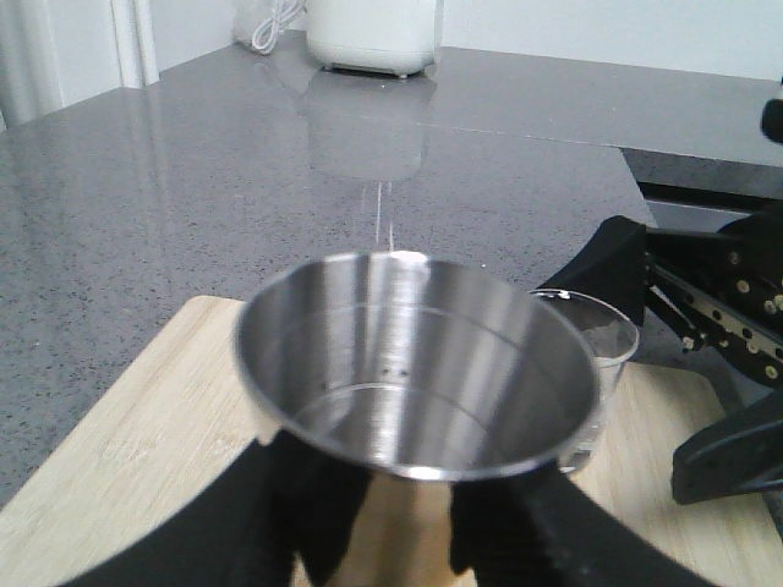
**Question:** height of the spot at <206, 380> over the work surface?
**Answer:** 0.019 metres

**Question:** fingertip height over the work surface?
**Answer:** 0.119 metres

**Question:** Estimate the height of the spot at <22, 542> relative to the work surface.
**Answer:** 0.019 metres

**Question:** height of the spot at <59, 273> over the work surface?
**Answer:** 0.000 metres

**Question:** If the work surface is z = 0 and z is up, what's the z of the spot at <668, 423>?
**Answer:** 0.016 metres

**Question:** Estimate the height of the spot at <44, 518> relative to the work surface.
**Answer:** 0.019 metres

